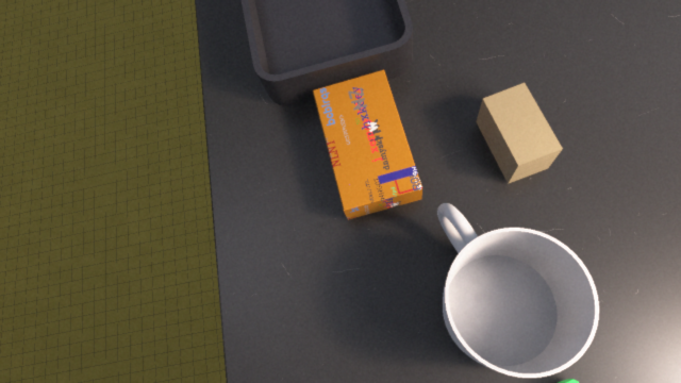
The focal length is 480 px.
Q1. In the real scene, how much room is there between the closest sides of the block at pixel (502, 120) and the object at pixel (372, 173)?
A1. 6.7 cm

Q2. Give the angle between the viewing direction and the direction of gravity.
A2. 20°

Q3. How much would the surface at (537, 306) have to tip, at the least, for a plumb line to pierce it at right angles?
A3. 0°

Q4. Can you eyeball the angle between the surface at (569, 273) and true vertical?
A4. 2°

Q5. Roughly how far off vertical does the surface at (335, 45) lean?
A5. 90°

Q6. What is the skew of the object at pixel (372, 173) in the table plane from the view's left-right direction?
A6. 76°

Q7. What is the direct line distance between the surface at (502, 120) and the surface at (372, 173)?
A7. 11.2 cm

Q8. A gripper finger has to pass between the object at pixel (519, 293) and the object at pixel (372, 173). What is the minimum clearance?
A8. 2.4 cm

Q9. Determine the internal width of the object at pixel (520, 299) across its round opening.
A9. 9.0 cm

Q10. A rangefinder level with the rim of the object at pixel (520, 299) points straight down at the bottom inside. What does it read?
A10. 7.2 cm

